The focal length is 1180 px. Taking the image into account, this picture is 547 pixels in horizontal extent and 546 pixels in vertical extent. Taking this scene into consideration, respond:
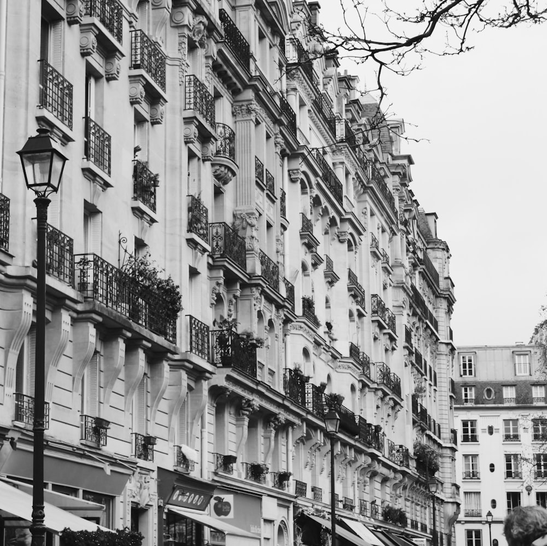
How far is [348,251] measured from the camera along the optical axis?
174 feet

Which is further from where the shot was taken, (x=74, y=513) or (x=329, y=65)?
(x=329, y=65)

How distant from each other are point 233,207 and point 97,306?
45.4 ft

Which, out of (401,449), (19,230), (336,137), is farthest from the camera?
(401,449)

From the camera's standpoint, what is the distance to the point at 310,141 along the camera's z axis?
47.7 meters

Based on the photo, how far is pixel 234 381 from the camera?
32.7 metres

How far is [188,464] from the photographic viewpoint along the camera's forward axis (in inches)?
1161

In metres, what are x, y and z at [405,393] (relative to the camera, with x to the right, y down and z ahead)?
(7.42, 6.78, 66.56)

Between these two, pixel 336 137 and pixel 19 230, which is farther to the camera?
pixel 336 137

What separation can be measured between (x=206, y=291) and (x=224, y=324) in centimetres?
130

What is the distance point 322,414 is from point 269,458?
6.85m

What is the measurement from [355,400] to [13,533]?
3267 cm

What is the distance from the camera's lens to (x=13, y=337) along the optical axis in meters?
20.3

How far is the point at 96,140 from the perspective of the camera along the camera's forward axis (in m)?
24.8

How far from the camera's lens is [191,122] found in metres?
30.9

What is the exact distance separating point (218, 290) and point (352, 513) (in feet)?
66.6

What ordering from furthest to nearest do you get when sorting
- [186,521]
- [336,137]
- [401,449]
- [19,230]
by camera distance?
[401,449] → [336,137] → [186,521] → [19,230]

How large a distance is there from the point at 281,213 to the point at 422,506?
124ft

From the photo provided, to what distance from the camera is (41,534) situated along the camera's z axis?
12727 millimetres

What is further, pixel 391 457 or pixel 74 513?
pixel 391 457

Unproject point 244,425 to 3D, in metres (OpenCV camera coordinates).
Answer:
(-0.85, 4.44, 34.50)

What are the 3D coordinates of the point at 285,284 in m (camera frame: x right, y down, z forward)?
(0.40, 0.40, 40.56)

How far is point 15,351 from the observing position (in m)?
20.4
